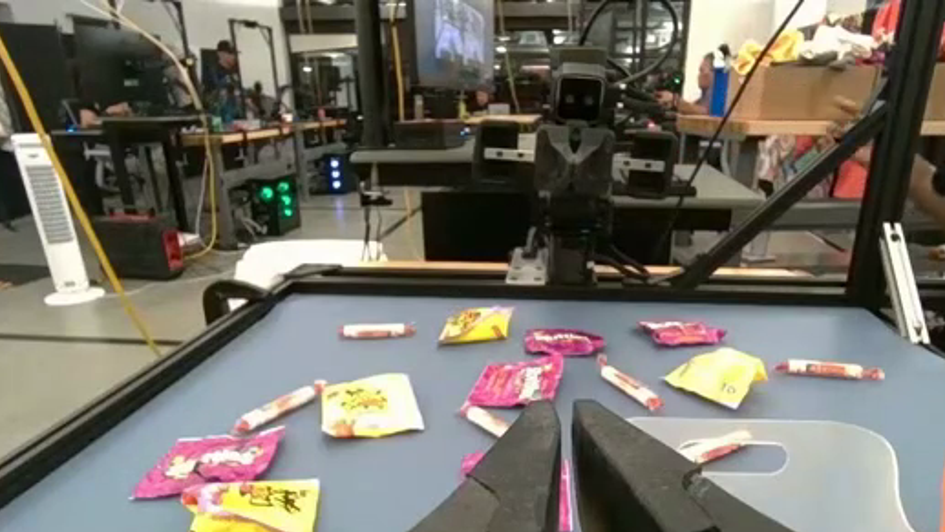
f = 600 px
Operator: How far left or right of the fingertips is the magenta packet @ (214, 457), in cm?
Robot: 21.3 left
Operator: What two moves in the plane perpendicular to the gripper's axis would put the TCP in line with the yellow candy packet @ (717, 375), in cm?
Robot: 16.6 right and 15.0 down
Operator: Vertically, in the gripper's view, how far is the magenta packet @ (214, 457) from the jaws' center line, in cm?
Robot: 16.2 down
